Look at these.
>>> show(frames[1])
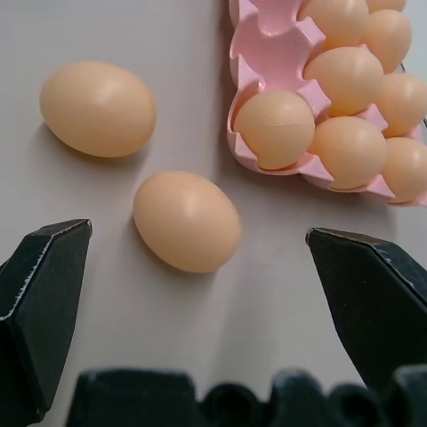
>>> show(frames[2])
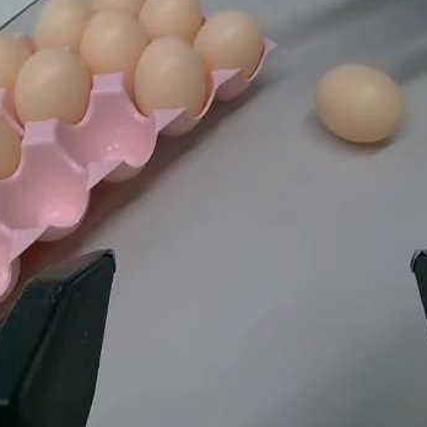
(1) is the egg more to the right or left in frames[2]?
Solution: Right.
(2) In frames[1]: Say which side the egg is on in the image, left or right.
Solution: Left.
